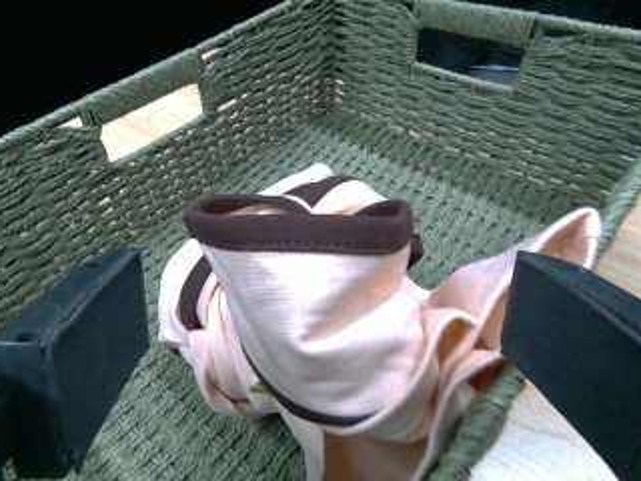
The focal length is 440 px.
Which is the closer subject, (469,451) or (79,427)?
(79,427)

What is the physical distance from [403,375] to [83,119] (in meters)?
0.230

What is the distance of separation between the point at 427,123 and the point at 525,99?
0.080 meters

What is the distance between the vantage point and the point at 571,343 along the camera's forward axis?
0.081 meters

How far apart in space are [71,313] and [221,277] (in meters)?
0.057

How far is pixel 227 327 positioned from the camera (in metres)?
0.171

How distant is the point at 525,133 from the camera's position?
12.60 inches

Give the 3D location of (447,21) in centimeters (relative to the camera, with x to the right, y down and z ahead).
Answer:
(8.7, -15.2, 30.7)

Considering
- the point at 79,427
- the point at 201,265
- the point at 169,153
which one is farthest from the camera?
the point at 169,153

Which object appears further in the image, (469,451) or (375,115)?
(375,115)

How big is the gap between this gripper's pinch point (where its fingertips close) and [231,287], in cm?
2.5

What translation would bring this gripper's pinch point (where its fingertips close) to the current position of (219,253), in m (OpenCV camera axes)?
(-0.027, -0.005, 0.003)

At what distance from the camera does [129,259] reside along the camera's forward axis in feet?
0.279

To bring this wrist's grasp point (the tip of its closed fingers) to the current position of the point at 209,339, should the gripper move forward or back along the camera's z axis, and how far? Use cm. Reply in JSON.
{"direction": "forward", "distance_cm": 6.3}

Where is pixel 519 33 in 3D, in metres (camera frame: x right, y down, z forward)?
(0.124, -0.130, 0.283)

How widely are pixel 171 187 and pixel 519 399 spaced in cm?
26.0

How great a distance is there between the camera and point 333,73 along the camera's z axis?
39.8 cm

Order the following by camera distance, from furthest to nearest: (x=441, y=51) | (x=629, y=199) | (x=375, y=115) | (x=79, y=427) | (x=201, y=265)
1. (x=441, y=51)
2. (x=375, y=115)
3. (x=201, y=265)
4. (x=629, y=199)
5. (x=79, y=427)

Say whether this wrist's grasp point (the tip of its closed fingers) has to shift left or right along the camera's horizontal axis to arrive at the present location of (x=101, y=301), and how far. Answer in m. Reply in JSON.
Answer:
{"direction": "left", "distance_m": 0.038}

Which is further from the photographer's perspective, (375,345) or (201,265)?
(201,265)

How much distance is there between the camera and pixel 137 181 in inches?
11.37

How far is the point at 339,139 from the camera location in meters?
0.391

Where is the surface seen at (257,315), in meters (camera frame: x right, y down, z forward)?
(-0.016, 0.019, 0.110)

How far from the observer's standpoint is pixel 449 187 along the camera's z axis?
34.2cm

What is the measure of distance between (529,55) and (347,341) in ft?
0.865

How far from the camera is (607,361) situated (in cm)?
7.4
